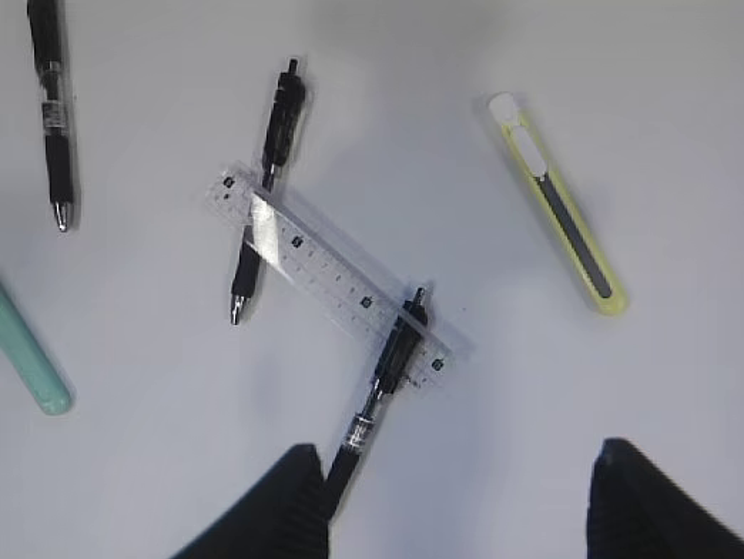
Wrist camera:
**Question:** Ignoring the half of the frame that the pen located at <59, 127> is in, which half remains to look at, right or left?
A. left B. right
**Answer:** B

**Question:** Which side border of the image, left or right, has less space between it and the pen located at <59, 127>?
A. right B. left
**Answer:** B

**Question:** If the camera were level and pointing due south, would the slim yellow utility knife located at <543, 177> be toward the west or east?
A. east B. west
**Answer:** B

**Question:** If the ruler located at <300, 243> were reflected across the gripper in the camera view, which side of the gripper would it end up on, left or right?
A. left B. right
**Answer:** B

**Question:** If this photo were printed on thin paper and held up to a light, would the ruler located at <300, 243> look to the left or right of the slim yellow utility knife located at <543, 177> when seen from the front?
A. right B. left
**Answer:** B

